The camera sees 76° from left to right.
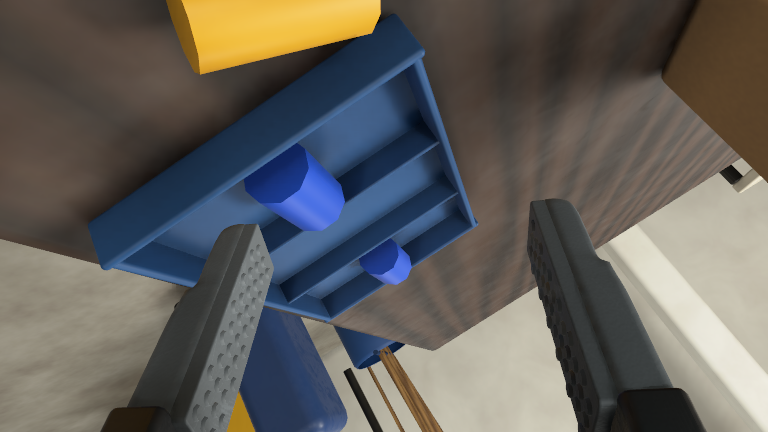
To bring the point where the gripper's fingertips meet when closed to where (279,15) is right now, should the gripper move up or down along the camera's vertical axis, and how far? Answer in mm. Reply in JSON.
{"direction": "up", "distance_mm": 55}

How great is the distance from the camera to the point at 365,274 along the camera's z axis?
38.1 centimetres

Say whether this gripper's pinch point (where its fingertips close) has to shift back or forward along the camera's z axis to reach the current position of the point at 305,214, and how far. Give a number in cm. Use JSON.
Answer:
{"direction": "forward", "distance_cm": 7.0}

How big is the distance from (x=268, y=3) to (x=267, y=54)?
1.5cm

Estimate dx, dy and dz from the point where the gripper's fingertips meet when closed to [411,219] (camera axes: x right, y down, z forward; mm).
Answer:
(15, -3, 178)

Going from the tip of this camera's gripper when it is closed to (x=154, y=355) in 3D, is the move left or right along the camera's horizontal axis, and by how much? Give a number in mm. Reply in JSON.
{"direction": "left", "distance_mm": 48}

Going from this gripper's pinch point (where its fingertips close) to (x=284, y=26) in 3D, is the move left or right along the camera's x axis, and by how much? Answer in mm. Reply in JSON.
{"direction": "left", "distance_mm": 28}

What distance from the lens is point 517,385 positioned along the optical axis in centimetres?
367.6

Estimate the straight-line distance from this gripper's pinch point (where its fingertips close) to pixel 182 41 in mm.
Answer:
76

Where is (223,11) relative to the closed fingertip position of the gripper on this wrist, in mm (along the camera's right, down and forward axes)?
(-40, -53, -16)

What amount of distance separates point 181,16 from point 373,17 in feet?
0.162

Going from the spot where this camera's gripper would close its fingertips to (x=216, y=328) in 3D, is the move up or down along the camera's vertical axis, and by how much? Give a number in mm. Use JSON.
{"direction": "down", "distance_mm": 18}

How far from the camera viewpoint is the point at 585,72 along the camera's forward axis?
0.301m

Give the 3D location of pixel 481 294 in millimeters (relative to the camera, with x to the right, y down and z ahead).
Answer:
(152, 123, 770)

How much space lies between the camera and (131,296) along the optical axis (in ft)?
5.893

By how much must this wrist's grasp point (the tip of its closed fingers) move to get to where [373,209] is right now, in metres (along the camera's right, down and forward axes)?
(-0.009, -0.009, 0.167)

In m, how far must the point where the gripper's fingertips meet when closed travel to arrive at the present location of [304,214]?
0.078

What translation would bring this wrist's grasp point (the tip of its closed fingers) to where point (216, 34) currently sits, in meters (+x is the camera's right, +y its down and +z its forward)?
(-0.042, -0.048, -0.014)

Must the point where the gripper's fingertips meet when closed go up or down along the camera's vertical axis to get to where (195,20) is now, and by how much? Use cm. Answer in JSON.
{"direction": "up", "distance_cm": 5.0}
